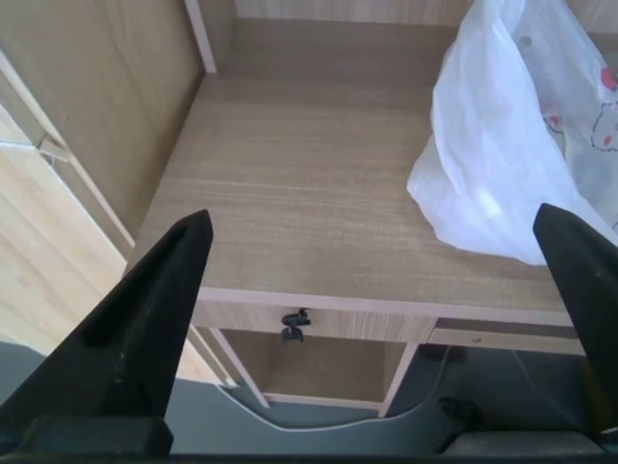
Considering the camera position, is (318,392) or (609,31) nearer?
(609,31)

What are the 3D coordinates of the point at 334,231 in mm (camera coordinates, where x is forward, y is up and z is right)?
(422, 1, 26)

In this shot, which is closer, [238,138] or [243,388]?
[238,138]

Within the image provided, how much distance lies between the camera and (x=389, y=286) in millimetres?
385

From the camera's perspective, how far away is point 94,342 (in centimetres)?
8.5

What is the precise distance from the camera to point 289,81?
1.836ft

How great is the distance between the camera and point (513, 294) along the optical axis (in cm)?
37.7

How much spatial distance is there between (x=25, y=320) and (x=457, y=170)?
82.7cm

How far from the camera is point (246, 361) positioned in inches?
28.81

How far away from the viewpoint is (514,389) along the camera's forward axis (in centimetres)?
97.3

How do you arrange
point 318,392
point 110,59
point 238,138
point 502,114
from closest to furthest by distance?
point 502,114, point 110,59, point 238,138, point 318,392

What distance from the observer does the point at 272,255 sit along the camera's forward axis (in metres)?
0.407

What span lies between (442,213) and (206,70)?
379 mm

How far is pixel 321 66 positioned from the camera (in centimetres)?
57.9

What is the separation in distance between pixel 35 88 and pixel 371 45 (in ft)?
1.454

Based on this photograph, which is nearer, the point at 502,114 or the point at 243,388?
the point at 502,114

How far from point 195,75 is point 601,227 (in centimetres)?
50.4

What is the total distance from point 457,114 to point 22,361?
1.240 m

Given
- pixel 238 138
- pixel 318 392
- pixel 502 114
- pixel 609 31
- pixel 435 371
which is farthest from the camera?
pixel 435 371

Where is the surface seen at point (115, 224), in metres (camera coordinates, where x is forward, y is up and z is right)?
(0.460, 0.008, -0.211)

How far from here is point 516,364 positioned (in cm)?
100.7

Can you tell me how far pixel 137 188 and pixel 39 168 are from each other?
117 millimetres

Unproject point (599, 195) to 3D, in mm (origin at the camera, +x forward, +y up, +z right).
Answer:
(407, 38, 299)
